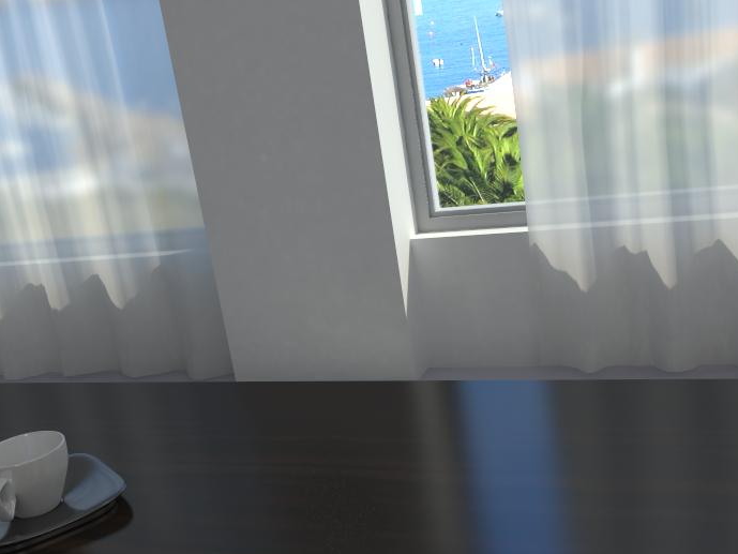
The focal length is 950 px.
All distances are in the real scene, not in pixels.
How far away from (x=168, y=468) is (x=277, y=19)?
2521 millimetres

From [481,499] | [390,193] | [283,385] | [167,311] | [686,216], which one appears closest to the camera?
[481,499]

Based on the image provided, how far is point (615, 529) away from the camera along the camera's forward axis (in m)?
0.71

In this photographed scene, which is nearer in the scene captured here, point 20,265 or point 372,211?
point 372,211

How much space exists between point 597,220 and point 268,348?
4.37ft

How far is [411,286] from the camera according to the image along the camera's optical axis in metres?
3.45

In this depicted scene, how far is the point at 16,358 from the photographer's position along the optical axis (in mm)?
4158

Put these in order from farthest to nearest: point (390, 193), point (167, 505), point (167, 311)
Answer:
1. point (167, 311)
2. point (390, 193)
3. point (167, 505)

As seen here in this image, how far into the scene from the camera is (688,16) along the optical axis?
2.86 metres

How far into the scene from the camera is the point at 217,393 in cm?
114

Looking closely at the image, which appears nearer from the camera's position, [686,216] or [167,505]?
[167,505]

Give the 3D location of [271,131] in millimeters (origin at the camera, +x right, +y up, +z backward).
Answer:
(-344, 513, -3360)

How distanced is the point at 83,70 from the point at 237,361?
1259 mm

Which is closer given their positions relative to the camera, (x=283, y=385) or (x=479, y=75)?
(x=283, y=385)

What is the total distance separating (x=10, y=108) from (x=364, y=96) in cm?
153

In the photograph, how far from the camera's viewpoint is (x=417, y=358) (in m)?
3.46

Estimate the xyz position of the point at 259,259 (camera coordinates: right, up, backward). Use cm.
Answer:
(-41, 6, -353)

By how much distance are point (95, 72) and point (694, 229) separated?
2261 mm

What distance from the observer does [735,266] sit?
3002 mm

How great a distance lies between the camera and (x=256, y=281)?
356 cm

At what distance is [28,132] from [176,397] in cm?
297

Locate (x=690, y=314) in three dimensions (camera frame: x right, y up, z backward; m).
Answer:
(1.04, -0.12, -3.08)

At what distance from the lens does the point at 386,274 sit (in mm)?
3358
